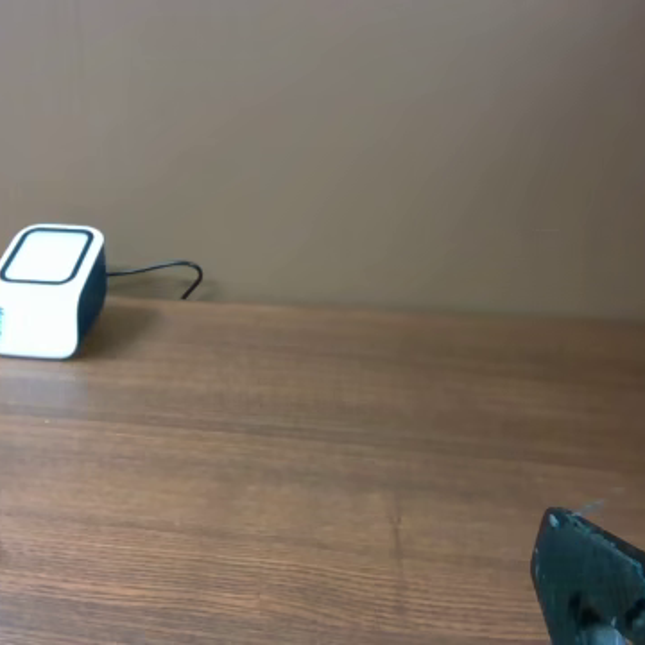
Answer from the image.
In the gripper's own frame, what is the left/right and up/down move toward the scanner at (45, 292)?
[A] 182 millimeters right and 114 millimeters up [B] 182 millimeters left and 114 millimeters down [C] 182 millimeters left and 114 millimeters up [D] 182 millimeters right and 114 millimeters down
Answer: [B] 182 millimeters left and 114 millimeters down
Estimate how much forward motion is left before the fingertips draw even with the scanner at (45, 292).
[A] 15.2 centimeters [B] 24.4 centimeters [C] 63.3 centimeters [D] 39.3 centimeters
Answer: [D] 39.3 centimeters
